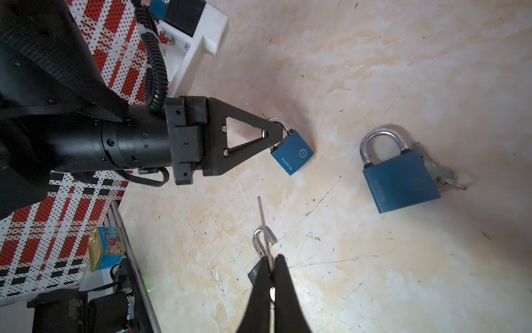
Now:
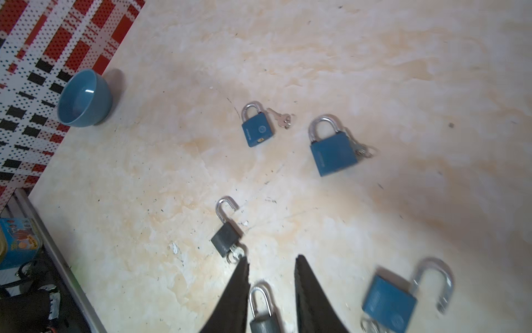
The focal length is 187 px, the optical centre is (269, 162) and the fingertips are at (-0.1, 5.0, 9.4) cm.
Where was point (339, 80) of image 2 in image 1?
[403, 75]
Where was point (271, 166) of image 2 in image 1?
[313, 194]
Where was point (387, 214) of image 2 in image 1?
[501, 282]
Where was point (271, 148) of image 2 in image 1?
[312, 172]
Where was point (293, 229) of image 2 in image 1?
[342, 279]
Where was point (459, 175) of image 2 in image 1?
out of view
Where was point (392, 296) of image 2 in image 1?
out of view
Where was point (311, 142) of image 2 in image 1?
[364, 165]
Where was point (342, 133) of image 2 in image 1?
[412, 152]
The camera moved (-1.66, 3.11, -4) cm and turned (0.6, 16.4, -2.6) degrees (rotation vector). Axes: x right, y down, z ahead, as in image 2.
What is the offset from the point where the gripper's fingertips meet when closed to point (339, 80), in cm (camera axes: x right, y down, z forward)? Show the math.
Match in image 1: (403, 75)
Lens distortion: small, but non-square pixels can throw off triangulation
Depth ~ 25.3 cm
Right of the camera ~ 9.4 cm
Down from the camera ~ -10.4 cm
Offset = (right, down, depth) - fingertips = (9.4, -10.4, 25.3) - (-0.1, 5.0, 9.4) = (9.5, -15.4, 15.9) cm
Between the fingers? no
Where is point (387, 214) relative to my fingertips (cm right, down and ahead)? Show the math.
Match in image 1: (501, 282)
Lens distortion: small
With the camera's turn undone = (501, 282) rotated by (-0.6, -16.4, 2.6) degrees = (396, 263)
Parallax in y = 263 - 214 = 49 px
Pixels from centre = 263 - 162 = 101 px
Depth = (focal length * move down - pixels from centre * move ahead) / parallax = (187 * 3.11 - 101 * (-4)) / 49 = (581.57 - (-404)) / 49 = 985.57 / 49 = 20.1 cm
Right of the camera ~ 12.7 cm
Down from the camera ~ 5.2 cm
Offset = (right, down, depth) - fingertips = (12.7, 5.2, 20.1) - (-0.1, 5.0, 9.4) = (12.8, 0.2, 10.7) cm
Between the fingers? no
